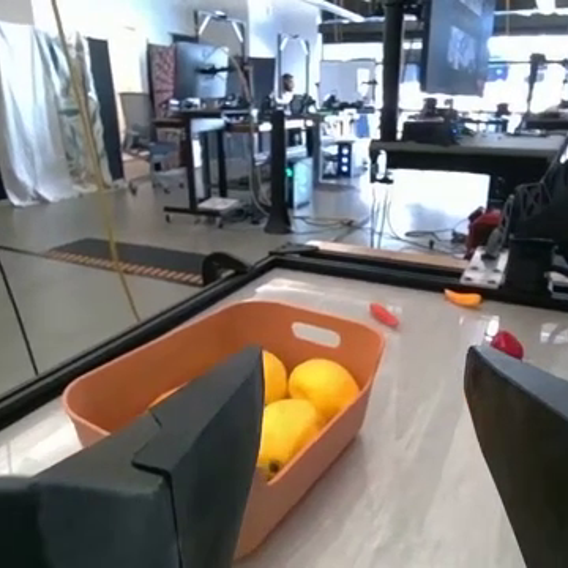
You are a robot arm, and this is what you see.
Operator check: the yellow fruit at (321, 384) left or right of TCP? left
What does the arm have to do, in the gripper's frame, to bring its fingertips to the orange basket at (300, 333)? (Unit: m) left by 0.028 m; down by 0.134 m; forward by 0.311 m
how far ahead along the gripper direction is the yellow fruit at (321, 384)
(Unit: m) 0.240 m
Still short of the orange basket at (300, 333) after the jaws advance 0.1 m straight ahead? yes
